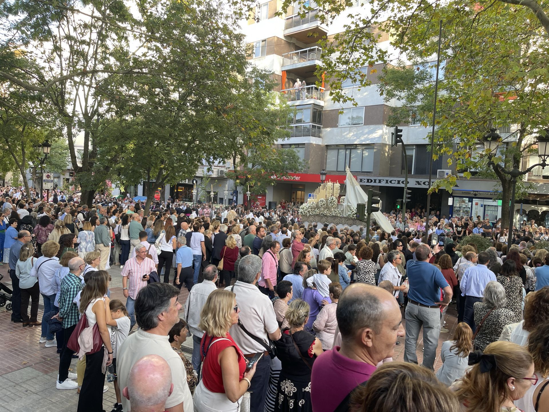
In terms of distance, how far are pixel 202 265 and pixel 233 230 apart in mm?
1304

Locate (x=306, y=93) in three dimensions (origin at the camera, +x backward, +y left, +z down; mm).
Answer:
(-36688, -3090, -10714)

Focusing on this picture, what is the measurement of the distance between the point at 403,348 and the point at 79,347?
5.49 m

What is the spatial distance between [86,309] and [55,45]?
42.1 ft

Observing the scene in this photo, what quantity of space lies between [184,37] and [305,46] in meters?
32.5

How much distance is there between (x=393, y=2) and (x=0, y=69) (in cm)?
1013

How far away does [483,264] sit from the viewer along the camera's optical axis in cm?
708

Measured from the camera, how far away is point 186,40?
1095cm

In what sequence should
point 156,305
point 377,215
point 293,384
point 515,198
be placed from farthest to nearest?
point 515,198 > point 377,215 > point 293,384 > point 156,305

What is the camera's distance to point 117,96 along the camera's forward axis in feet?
37.6

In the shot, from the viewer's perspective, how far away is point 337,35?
909 centimetres

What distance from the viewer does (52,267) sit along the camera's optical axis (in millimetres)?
6383

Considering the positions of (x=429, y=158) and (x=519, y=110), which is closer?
(x=519, y=110)

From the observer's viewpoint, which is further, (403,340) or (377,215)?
(377,215)

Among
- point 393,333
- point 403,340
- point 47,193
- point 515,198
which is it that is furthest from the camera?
point 47,193

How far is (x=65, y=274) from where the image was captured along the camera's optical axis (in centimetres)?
602

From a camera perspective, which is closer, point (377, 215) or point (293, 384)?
point (293, 384)

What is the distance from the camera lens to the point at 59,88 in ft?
45.6

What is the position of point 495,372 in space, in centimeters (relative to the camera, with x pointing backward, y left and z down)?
(-243, -139, 105)

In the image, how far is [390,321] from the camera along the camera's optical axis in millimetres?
2086

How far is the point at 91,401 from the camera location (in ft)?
13.1

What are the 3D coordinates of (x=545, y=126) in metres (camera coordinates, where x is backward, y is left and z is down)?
(-9.99, -7.03, -2.05)

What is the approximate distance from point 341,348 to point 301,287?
4053 millimetres
